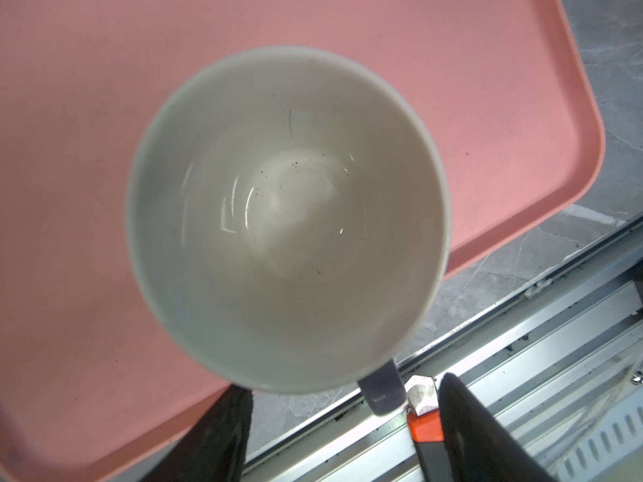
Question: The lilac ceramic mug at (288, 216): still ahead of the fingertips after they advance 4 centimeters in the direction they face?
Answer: yes

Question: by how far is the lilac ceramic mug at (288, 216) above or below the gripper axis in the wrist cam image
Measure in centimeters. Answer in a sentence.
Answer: It's 2.9 centimeters up.

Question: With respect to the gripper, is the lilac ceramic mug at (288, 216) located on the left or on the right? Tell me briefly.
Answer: Left, no doubt.

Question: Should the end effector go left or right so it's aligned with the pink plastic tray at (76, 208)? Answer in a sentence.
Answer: Pretty sure it's left.

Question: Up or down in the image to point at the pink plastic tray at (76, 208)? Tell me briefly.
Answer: Direction: up.

